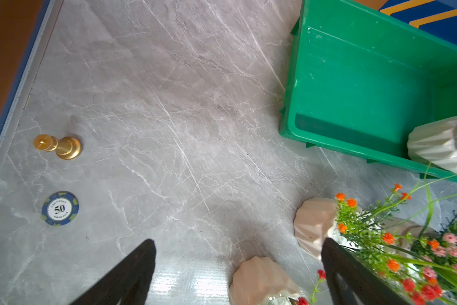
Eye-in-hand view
Seen from the wrist camera, if the arm fetches the blue poker chip at <60, 207> and brings it back to the gripper's starting point, is the trip back a move to the left?
no
To drag the green tray at <378, 79> toward the middle of the image, which side of it do you hold, left or right?
left
